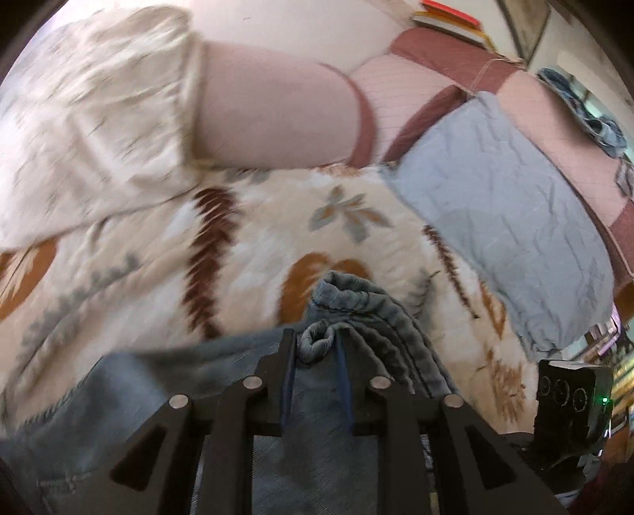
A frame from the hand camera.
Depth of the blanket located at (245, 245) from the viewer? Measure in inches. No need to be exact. 10 in.
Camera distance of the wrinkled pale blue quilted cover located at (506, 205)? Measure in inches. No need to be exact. 15 in.
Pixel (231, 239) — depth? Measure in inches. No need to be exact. 10 in.
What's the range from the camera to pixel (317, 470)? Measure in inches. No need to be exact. 4 in.
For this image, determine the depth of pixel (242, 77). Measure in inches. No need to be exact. 11 in.
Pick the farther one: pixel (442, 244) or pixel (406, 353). Pixel (442, 244).
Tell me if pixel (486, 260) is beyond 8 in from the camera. Yes.
